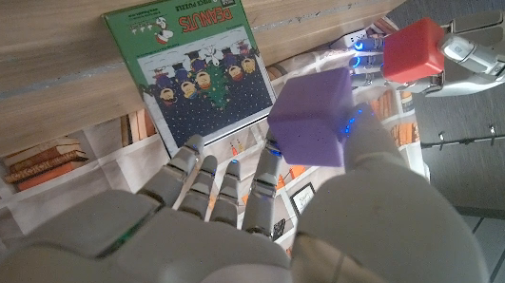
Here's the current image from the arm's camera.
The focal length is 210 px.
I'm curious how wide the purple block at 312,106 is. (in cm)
4.3 centimeters
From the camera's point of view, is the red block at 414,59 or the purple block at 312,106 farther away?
the red block
